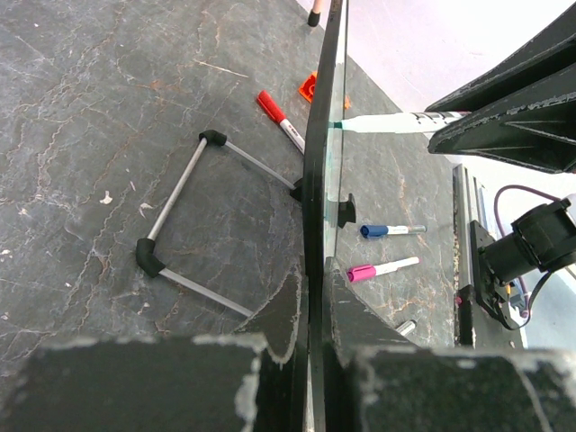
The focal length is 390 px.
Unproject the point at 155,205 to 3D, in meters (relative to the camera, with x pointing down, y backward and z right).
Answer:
(-0.007, -0.283, -0.092)

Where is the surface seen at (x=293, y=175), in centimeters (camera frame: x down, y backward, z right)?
(-4.2, -40.7, 0.7)

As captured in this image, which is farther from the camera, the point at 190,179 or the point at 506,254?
the point at 506,254

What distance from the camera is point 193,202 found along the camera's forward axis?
305 millimetres

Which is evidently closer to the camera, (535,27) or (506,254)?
(506,254)

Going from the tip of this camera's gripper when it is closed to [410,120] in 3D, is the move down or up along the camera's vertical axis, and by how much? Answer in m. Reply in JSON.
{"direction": "up", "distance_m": 0.066}

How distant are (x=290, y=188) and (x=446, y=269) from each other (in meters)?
0.261

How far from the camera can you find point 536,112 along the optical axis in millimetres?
179

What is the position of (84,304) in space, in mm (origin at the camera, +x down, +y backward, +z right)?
(48, -221, -110)

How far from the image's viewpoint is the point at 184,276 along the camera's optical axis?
0.265 metres

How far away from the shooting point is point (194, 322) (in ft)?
0.828

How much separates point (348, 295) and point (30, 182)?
8.60 inches

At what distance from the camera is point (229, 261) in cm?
29.6

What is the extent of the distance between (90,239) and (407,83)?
677 mm

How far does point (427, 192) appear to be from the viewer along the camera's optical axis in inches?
24.08

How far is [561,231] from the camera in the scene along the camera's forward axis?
47.9cm

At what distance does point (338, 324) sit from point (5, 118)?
26.3 cm

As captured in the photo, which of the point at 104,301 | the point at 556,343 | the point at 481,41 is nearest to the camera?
the point at 104,301

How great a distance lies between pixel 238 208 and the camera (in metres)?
0.330

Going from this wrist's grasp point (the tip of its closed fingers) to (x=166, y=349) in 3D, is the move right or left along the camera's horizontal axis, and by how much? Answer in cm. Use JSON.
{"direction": "left", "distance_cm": 2.2}

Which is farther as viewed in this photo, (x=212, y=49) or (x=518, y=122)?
(x=212, y=49)

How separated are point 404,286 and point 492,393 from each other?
414 mm

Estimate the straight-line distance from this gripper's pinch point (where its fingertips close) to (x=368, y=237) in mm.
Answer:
285

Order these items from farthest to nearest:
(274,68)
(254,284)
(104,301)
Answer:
(274,68), (254,284), (104,301)

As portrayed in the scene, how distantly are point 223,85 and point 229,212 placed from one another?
16.4 cm

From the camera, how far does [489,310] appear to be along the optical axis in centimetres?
49.5

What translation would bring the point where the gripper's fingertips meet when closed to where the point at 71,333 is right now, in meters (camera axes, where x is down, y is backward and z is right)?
(0.041, -0.060, -0.122)
